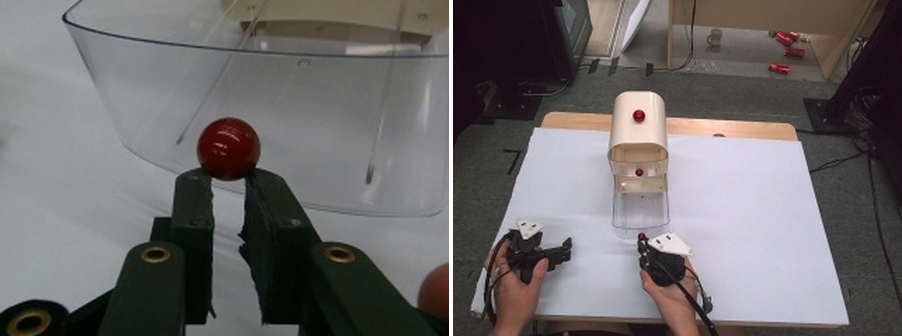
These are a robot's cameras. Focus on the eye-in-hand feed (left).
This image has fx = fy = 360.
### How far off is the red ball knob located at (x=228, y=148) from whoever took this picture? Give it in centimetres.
About 9.6 centimetres.

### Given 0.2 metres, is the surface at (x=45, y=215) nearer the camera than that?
Yes.

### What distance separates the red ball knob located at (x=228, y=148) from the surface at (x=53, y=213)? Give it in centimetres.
~11.6 centimetres

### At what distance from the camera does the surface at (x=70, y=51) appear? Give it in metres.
That's 0.265 metres.

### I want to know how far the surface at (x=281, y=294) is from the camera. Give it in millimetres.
It's about 77 millimetres away.

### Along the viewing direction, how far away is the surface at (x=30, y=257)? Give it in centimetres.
It's roughly 15.5 centimetres from the lens.

